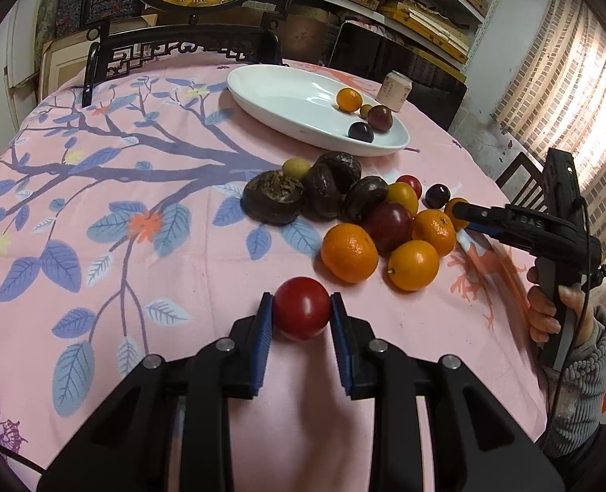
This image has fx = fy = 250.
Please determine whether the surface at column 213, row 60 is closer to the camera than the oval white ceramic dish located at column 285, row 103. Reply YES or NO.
NO
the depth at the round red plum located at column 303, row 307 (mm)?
approximately 110 mm
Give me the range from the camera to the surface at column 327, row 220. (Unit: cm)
approximately 18.8 cm
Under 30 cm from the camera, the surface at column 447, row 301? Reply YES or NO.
YES
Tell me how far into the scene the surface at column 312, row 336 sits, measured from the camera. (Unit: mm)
approximately 112 mm
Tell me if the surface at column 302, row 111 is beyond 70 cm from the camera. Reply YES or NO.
NO
